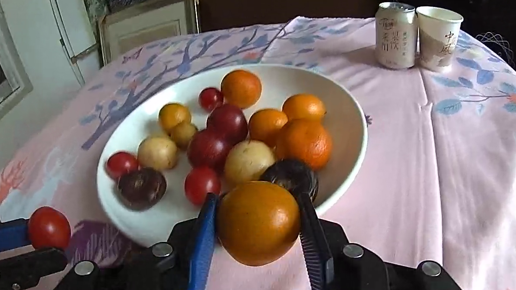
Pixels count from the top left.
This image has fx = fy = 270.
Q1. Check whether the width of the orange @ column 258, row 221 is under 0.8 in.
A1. no

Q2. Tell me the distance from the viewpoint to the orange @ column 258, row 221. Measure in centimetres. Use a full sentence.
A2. The orange @ column 258, row 221 lies at roughly 10.0 cm from the camera.

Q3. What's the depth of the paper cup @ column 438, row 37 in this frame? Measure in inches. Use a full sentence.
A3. Measured from the camera, the paper cup @ column 438, row 37 is 11.3 in away.

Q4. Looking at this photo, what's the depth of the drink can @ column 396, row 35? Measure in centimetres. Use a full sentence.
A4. From the lens, the drink can @ column 396, row 35 is about 31.5 cm away.

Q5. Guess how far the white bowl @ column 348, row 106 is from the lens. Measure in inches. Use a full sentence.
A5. The white bowl @ column 348, row 106 lies at roughly 9.5 in from the camera.

